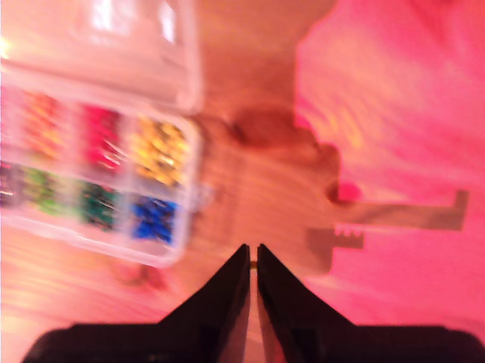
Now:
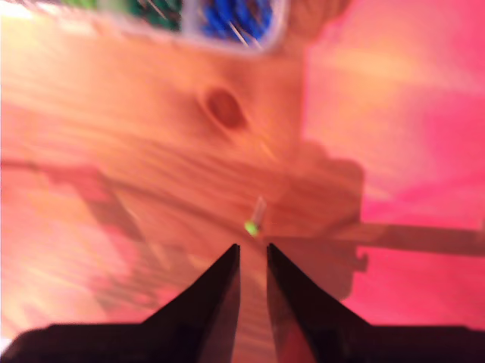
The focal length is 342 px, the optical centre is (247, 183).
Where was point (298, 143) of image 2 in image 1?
hidden
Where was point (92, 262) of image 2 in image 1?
out of view
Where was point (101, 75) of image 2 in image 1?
[61, 247]
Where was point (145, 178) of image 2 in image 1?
[93, 315]
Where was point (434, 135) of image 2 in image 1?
hidden
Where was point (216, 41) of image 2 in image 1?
[138, 246]
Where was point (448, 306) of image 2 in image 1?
out of view
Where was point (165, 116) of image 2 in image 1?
[107, 276]
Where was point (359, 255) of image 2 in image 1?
out of view
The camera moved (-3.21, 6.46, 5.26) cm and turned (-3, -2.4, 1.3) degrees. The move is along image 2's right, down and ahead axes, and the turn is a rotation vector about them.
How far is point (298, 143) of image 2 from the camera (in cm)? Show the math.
In image 1: hidden, so can't triangulate
Depth by eye ≈ 12.3 cm
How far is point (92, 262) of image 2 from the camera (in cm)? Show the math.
In image 1: out of view, so can't triangulate
Depth by eye ≈ 15.9 cm
